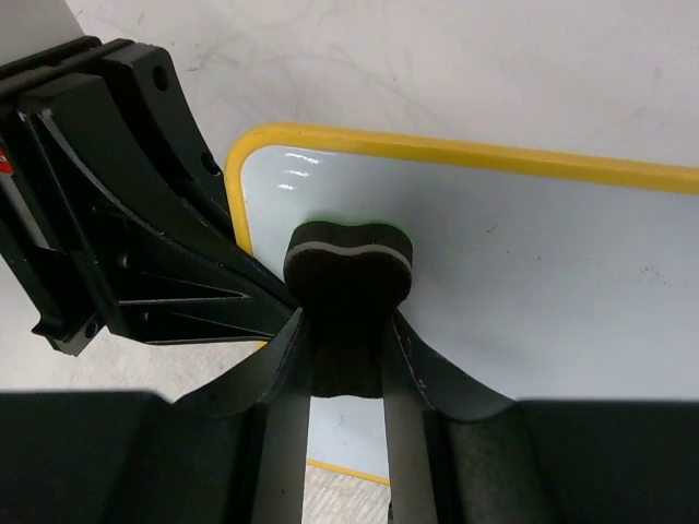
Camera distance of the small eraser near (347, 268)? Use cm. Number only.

12.4

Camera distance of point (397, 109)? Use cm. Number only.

28.4

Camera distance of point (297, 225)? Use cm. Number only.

13.9

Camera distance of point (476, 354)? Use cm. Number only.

15.8

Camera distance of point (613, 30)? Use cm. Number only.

26.4

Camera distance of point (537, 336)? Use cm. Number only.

14.7

